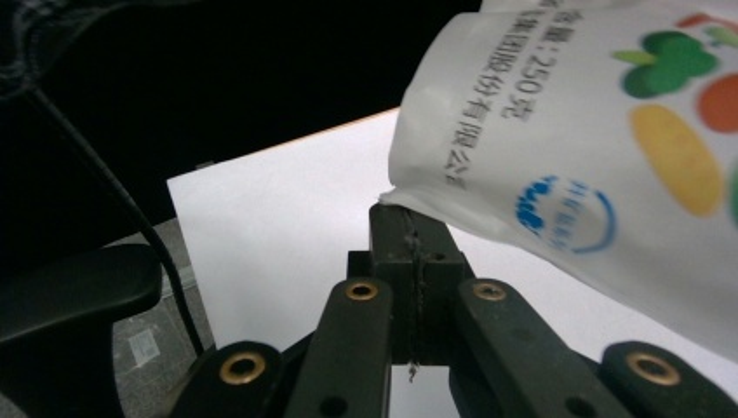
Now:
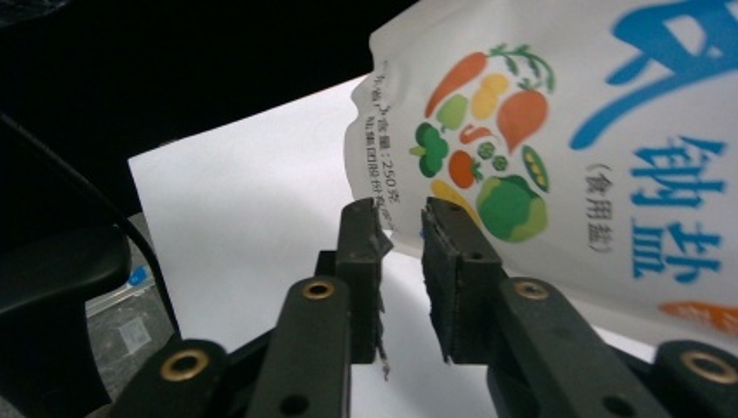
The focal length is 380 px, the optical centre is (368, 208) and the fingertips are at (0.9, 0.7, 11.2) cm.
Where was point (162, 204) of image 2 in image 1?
[200, 227]
